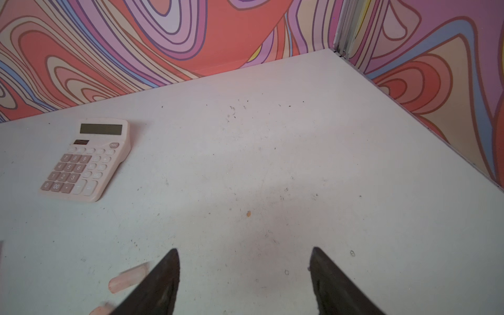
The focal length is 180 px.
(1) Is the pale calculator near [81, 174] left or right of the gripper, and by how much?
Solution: That's 26.6 centimeters to the left.
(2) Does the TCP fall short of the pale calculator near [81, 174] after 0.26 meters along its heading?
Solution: no
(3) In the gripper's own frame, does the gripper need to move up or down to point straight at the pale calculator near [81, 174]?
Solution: Shift down.
